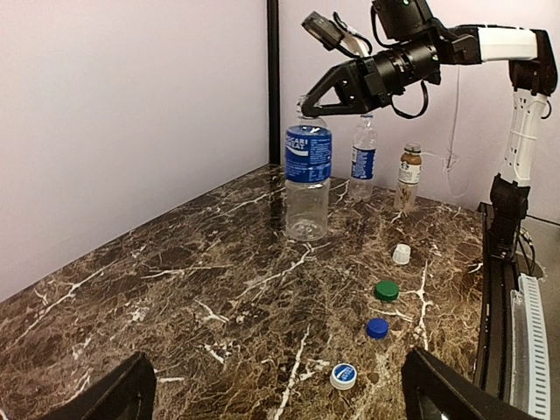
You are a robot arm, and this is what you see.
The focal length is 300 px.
nearer the camera, point (194,404) or point (394,345) = point (194,404)
measured depth of point (150,41) (centimeters) = 58.1
closer one (point (415,396), point (183,172)) = point (415,396)
point (415,396) to point (183,172) straight line (centimeters) = 77.4
point (46,92) depth (centimeters) = 42.5
lens-to-point (307,165) distance (centimeters) = 39.6
